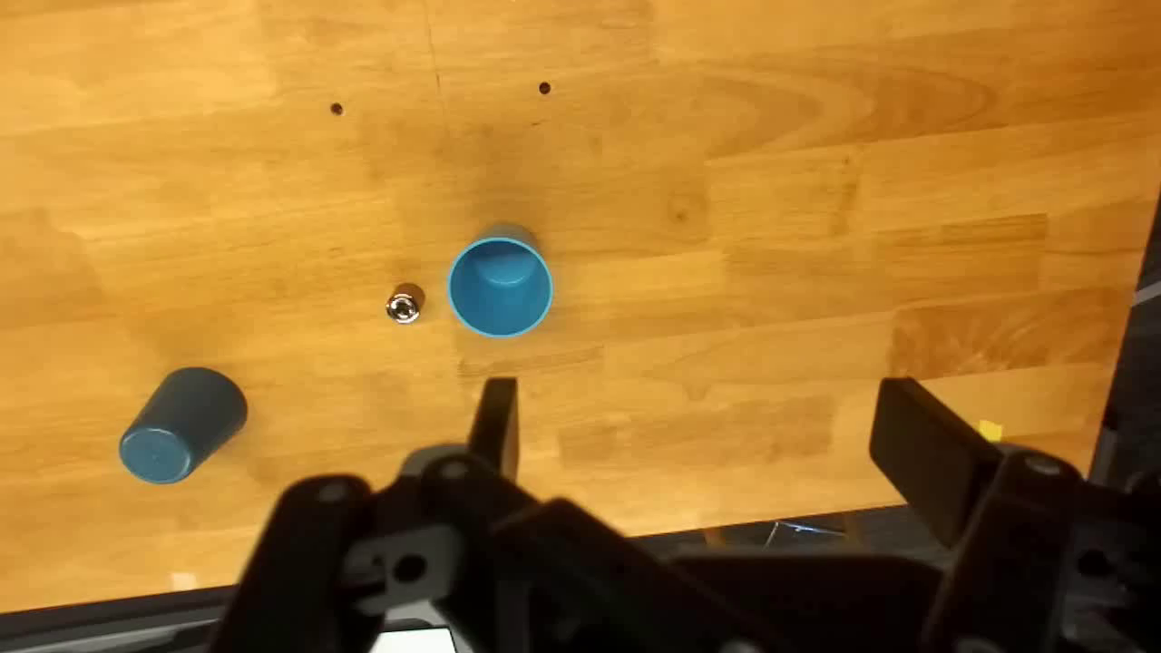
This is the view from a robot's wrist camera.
**Counting pixel columns from the left edge, does the inverted dark-blue cup seen at (183, 424) sit in a lower-numbered column than the metal socket seen at (405, 304)?**
yes

**Viewing this photo the right way up, on which side of the upright light-blue cup seen at (501, 289) does the inverted dark-blue cup seen at (183, 424) appear: left or right?**
left

